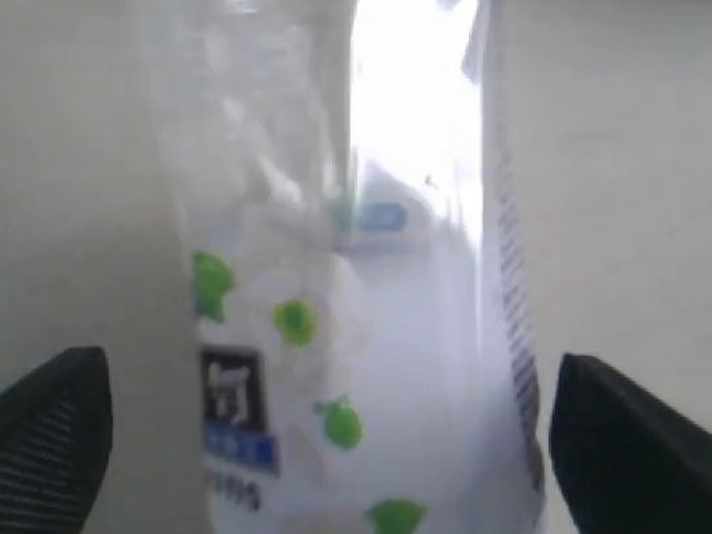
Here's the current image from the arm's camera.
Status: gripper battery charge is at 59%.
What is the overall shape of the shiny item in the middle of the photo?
Tall and roughly rectangular
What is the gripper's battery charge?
59%
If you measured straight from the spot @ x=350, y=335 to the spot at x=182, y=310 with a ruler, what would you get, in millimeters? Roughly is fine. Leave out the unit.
72
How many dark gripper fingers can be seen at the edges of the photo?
There are two dark gripper fingers.
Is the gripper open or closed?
The gripper is open, with its fingers apart.
